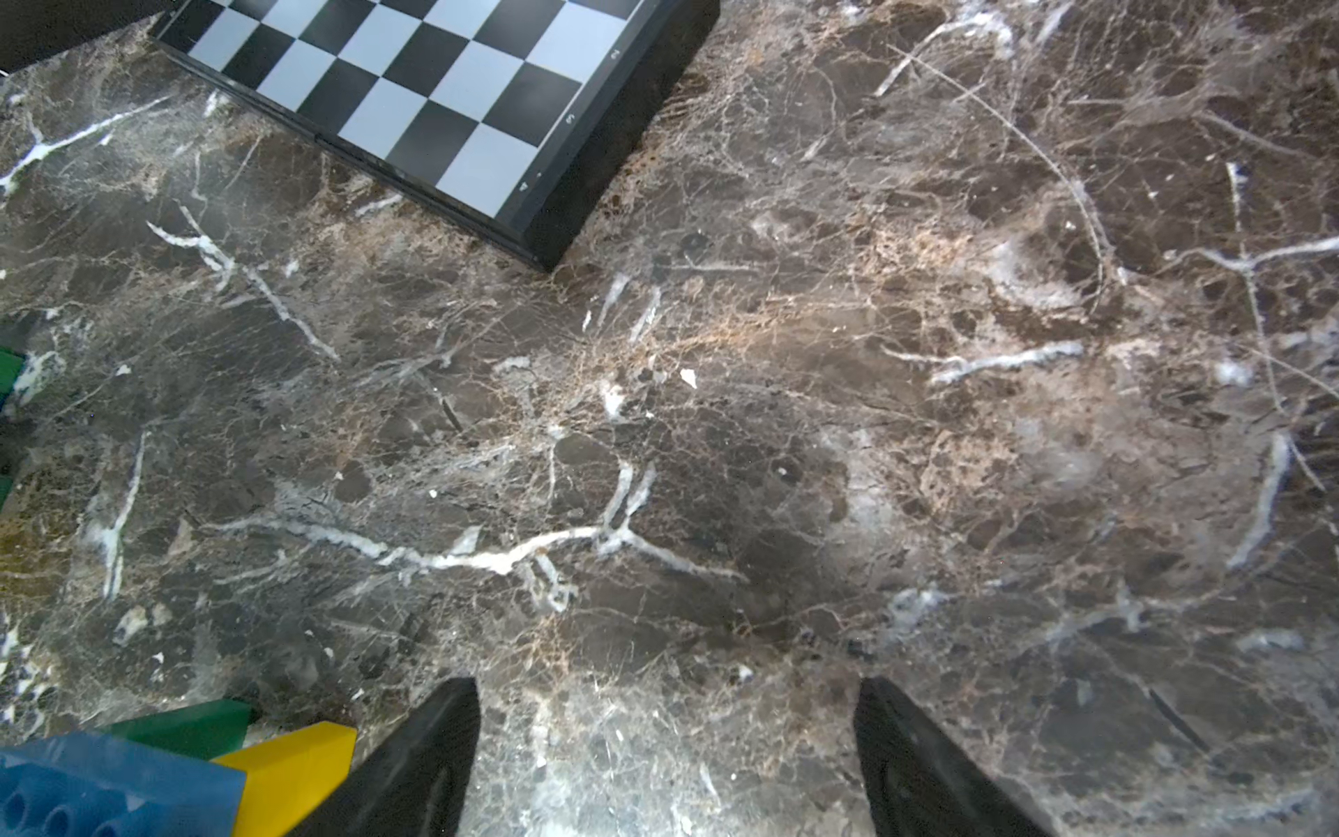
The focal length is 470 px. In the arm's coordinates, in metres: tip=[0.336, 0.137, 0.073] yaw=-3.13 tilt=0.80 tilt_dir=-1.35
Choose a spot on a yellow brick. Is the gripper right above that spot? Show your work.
Yellow brick: pixel (295, 765)
Spot straight below the gripper: (706, 658)
Error right in the picture ≈ -0.127 m
Error up in the picture ≈ -0.030 m
Picture right, in the arm's axes = (cos(yaw), sin(yaw)) = (cos(-3.13), sin(-3.13)) = (-1.000, -0.012)
Picture up, in the arm's axes = (-sin(yaw), cos(yaw)) = (0.012, -1.000)
Move = error right × picture right + error up × picture up = -0.127 × (-1.000, -0.012) + (-0.030) × (0.012, -1.000) = (0.127, 0.032) m
Target = tip + move = (0.336, 0.137) + (0.127, 0.032) = (0.463, 0.169) m
Length of the move = √(0.127² + 0.032²) = 0.131 m
Lined up (within 0.02 m)? 0.131 ≥ 0.02, so no
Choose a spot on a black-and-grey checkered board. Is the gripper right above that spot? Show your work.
Black-and-grey checkered board: pixel (439, 82)
Spot straight below the gripper: (706, 658)
Error right in the picture ≈ -0.106 m
Error up in the picture ≈ 0.215 m
Picture right, in the arm's axes = (cos(yaw), sin(yaw)) = (cos(-3.13), sin(-3.13)) = (-1.000, -0.012)
Picture up, in the arm's axes = (-sin(yaw), cos(yaw)) = (0.012, -1.000)
Move = error right × picture right + error up × picture up = -0.106 × (-1.000, -0.012) + 0.215 × (0.012, -1.000) = (0.109, -0.214) m
Target = tip + move = (0.336, 0.137) + (0.109, -0.214) = (0.445, -0.077) m
Length of the move = √(0.109² + (-0.214)²) = 0.240 m
Lined up (within 0.02 m)? 0.240 ≥ 0.02, so no
